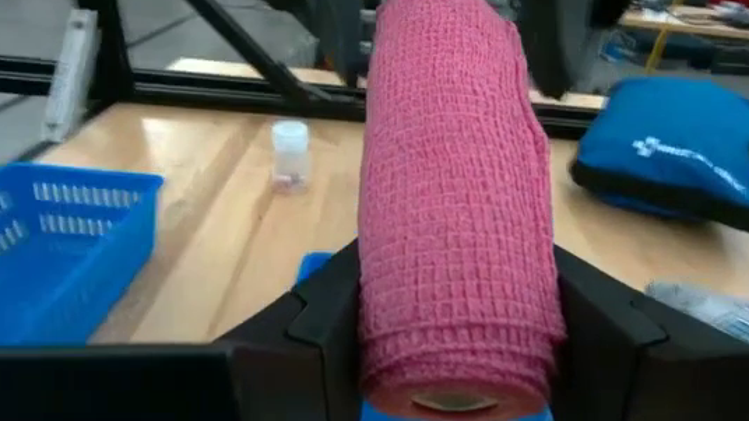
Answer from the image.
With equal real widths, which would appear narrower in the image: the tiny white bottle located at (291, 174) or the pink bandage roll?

the tiny white bottle

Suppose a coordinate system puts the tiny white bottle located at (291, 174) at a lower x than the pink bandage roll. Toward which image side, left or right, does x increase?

right

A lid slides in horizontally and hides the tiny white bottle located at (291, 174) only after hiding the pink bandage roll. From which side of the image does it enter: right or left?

right

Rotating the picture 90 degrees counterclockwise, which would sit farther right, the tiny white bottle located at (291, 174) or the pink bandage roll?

the pink bandage roll

